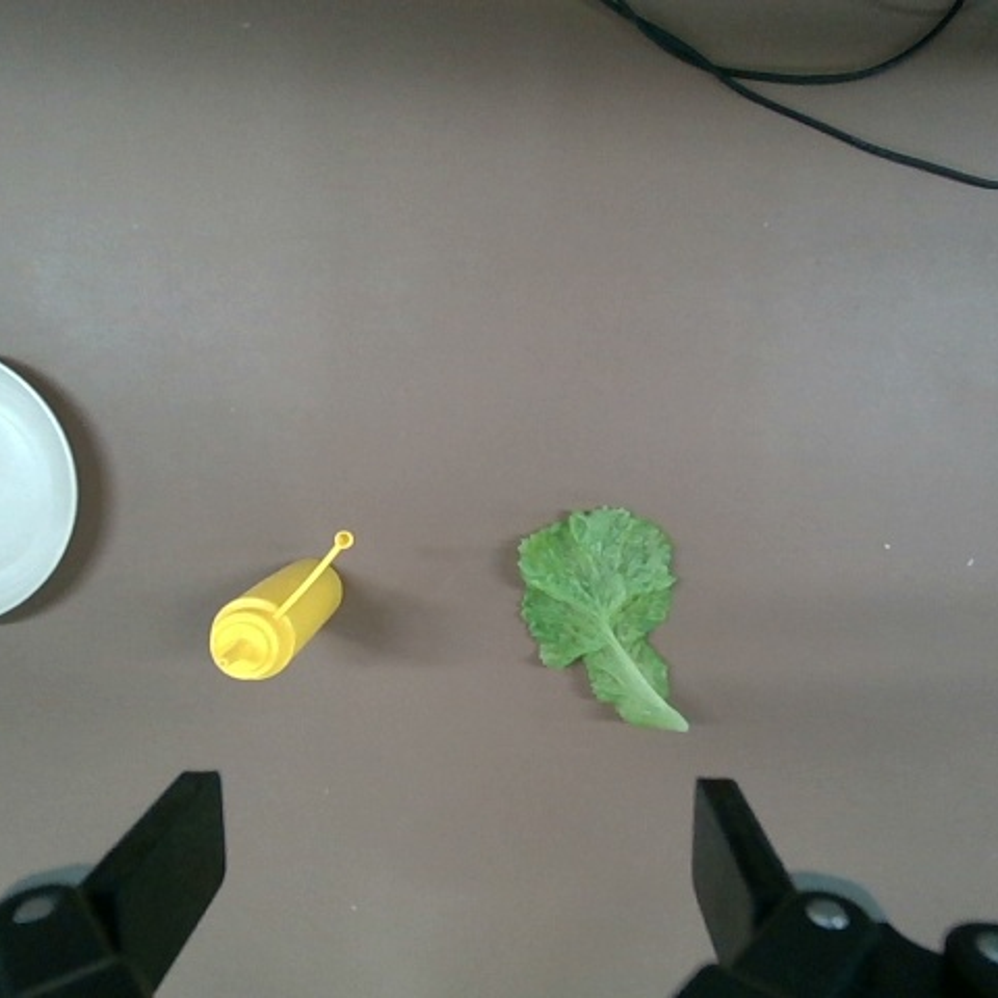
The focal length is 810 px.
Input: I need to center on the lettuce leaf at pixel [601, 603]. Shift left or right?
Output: right
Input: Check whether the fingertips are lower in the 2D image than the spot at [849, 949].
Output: no
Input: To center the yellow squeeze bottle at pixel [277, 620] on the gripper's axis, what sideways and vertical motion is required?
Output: left: 12.0 centimetres; down: 3.8 centimetres
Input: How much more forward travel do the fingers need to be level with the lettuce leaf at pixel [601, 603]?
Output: 40.1 centimetres
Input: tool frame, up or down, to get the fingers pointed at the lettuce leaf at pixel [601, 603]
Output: down
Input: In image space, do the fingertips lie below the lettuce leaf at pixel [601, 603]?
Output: yes
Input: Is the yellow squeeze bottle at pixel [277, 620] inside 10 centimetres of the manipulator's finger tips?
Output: no
